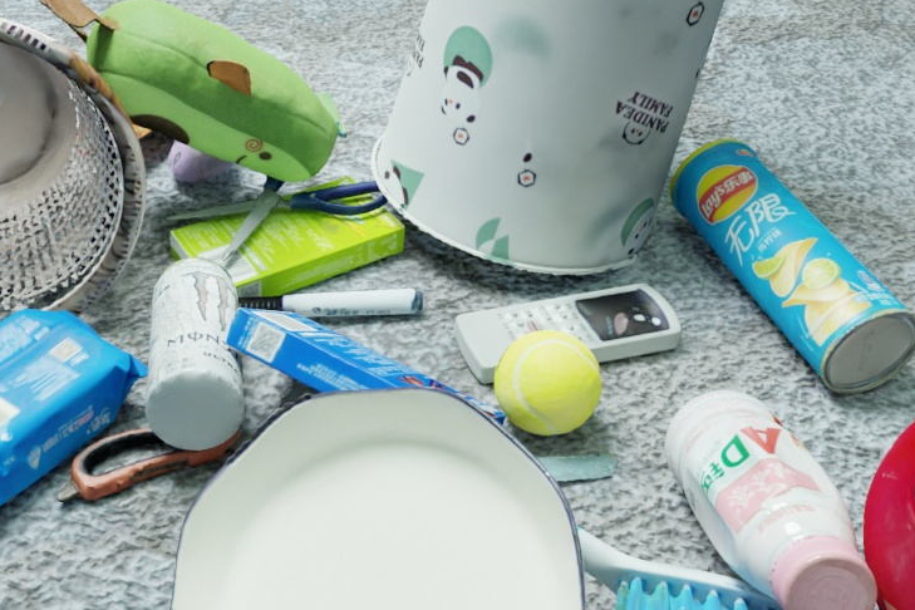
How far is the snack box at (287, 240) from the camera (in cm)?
85.8
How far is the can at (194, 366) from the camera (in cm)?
72.7
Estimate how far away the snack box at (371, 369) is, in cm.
69.4
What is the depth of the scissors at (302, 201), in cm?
87.1
